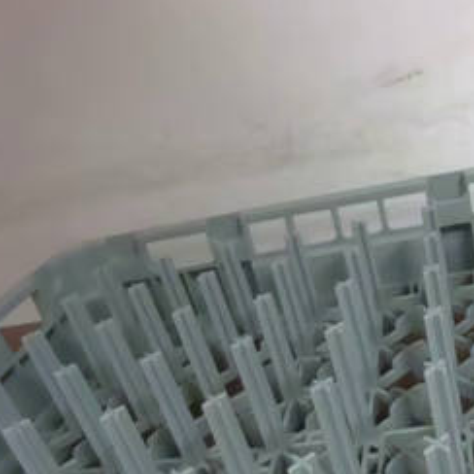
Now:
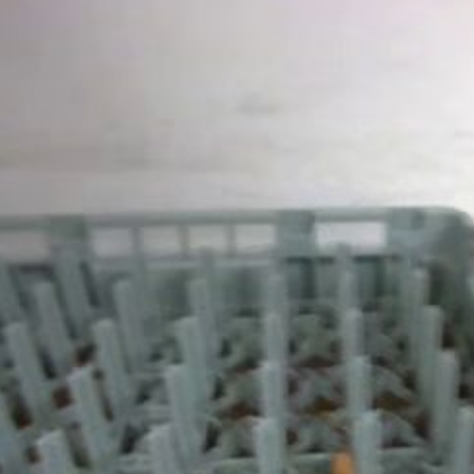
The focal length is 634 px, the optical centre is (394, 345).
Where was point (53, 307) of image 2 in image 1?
[219, 302]
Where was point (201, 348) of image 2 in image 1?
[362, 321]
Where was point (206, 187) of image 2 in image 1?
[353, 172]
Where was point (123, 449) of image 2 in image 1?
[294, 428]
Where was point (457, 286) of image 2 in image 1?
out of view
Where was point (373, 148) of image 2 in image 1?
out of view
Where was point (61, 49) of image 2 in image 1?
[206, 59]
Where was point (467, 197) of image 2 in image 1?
out of view
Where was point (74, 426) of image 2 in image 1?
[246, 410]
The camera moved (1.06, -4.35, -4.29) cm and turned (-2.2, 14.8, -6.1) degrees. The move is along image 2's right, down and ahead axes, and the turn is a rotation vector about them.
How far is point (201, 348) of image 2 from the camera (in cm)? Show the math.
Match in image 1: (362, 321)
Lens distortion: small
With the camera's turn undone = (362, 321) rotated by (2.2, -14.8, 6.1) degrees = (196, 282)
Disparity in y = 282 − 348 = -66 px
Pixels from centre = 282 − 345 = -63 px
Depth = (focal length × move down − pixels from centre × move ahead) ÷ disparity = (634 × (-4.35) − (-63) × (-4.29)) ÷ (-66) = (-2757.9 − 270.27) ÷ (-66) = -3028.17 ÷ (-66) = 45.9 cm
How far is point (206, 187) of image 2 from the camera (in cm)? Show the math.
Match in image 1: (353, 172)
Lens distortion: small
With the camera's turn undone = (353, 172) rotated by (2.2, -14.8, 6.1) degrees = (202, 124)
Disparity in y = 124 − 187 = -63 px
Pixels from centre = 124 − 345 = -221 px
Depth = (focal length × move down − pixels from centre × move ahead) ÷ disparity = (634 × (-4.35) − (-221) × (-4.29)) ÷ (-63) = (-2757.9 − 948.09) ÷ (-63) = -3705.99 ÷ (-63) = 58.8 cm
